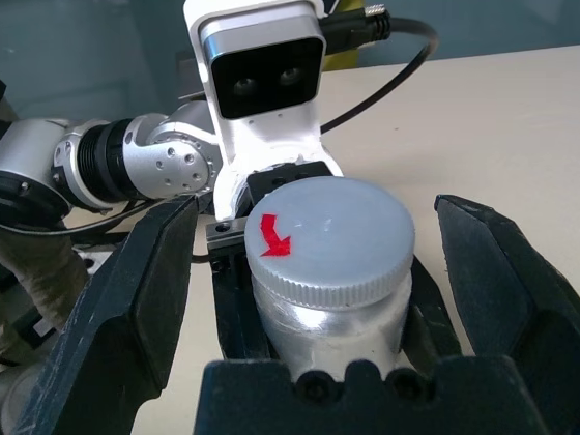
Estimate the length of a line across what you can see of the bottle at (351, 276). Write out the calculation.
Actual span ≈ 4.6 cm
Opposite edges: (253, 289), (410, 269)
Apparent span = √((410 − 253)² + (289 − 269)²) = 158 px
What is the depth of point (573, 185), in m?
0.392
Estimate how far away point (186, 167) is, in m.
0.246
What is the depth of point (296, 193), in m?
0.138
